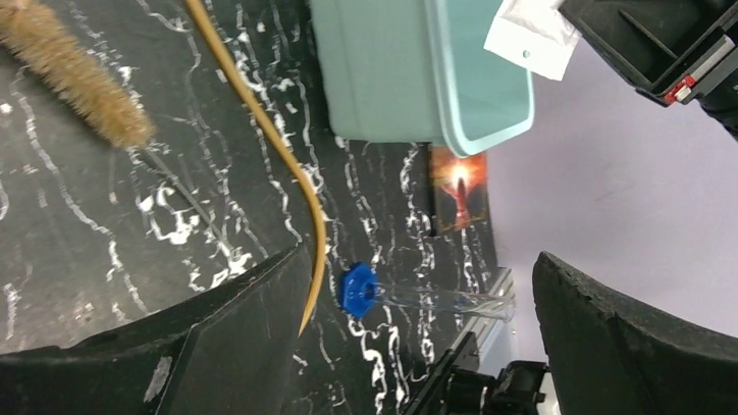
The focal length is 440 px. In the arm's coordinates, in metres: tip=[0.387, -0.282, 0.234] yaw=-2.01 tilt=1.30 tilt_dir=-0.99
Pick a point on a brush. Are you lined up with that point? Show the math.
Brush: pixel (43, 45)
Where the gripper would land if it went straight down: (92, 244)
Offset right in the picture ≈ -0.038 m
Offset up in the picture ≈ 0.098 m
Picture right, in the arm's axes = (cos(yaw), sin(yaw)) = (cos(-2.01), sin(-2.01)) = (-0.425, -0.905)
Picture up, in the arm's axes = (-sin(yaw), cos(yaw)) = (0.905, -0.425)
Move = offset right × picture right + offset up × picture up = -0.038 × (-0.425, -0.905) + 0.098 × (0.905, -0.425) = (0.105, -0.007) m
New position = tip + move = (0.387, -0.282) + (0.105, -0.007) = (0.492, -0.289) m
Length of the move = √(0.105² + (-0.007)²) = 0.105 m
Lined up (within 0.02 m)? 0.105 ≥ 0.02, so no
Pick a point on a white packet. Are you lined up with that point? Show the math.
White packet: pixel (532, 37)
Where the gripper would land if it went straight down: (92, 244)
Offset right in the picture ≈ 0.146 m
Offset up in the picture ≈ 0.136 m
Picture right, in the arm's axes = (cos(yaw), sin(yaw)) = (cos(-2.01), sin(-2.01)) = (-0.425, -0.905)
Picture up, in the arm's axes = (-sin(yaw), cos(yaw)) = (0.905, -0.425)
Move = offset right × picture right + offset up × picture up = 0.146 × (-0.425, -0.905) + 0.136 × (0.905, -0.425) = (0.061, -0.190) m
New position = tip + move = (0.387, -0.282) + (0.061, -0.190) = (0.448, -0.472) m
Length of the move = √(0.061² + (-0.190)²) = 0.200 m
Lined up (within 0.02 m)? 0.200 ≥ 0.02, so no
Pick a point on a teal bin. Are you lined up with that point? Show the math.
Teal bin: pixel (418, 88)
Where the gripper would land if it went straight down: (92, 244)
Offset right in the picture ≈ 0.163 m
Offset up in the picture ≈ 0.122 m
Picture right, in the arm's axes = (cos(yaw), sin(yaw)) = (cos(-2.01), sin(-2.01)) = (-0.425, -0.905)
Picture up, in the arm's axes = (-sin(yaw), cos(yaw)) = (0.905, -0.425)
Move = offset right × picture right + offset up × picture up = 0.163 × (-0.425, -0.905) + 0.122 × (0.905, -0.425) = (0.041, -0.199) m
New position = tip + move = (0.387, -0.282) + (0.041, -0.199) = (0.428, -0.481) m
Length of the move = √(0.041² + (-0.199)²) = 0.203 m
Lined up (within 0.02 m)? 0.203 ≥ 0.02, so no
